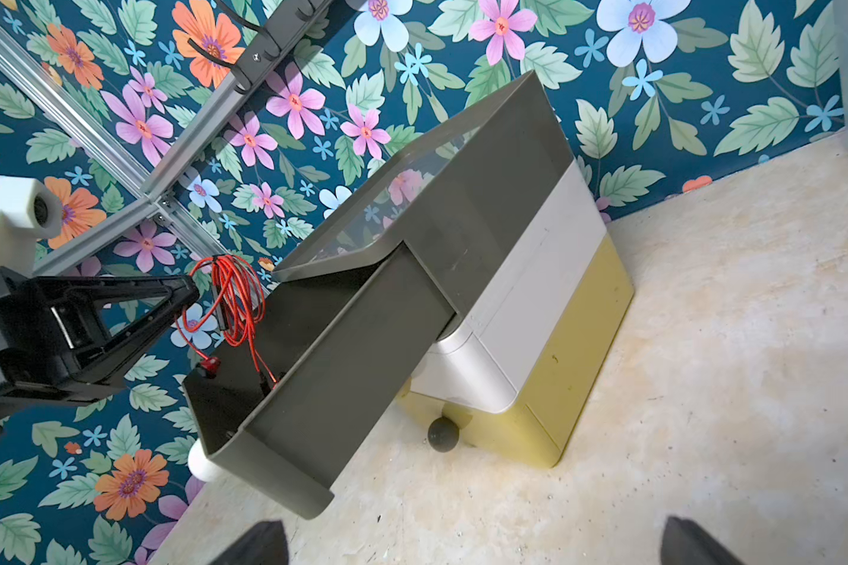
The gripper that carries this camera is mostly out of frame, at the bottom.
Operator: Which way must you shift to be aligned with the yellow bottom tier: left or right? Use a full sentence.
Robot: From the hand's current position, the yellow bottom tier is to the right.
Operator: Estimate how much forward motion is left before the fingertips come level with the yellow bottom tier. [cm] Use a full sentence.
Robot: The axial distance from the jaws to the yellow bottom tier is 16.4 cm.
